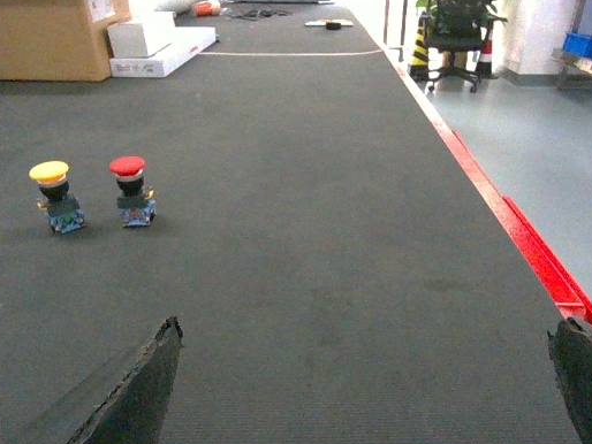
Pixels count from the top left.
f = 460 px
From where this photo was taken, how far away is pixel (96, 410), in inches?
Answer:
2.9 inches
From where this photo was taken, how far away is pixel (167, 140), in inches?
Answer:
32.4 inches
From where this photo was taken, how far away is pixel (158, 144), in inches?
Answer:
32.0 inches
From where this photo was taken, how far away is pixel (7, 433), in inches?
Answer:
13.1 inches
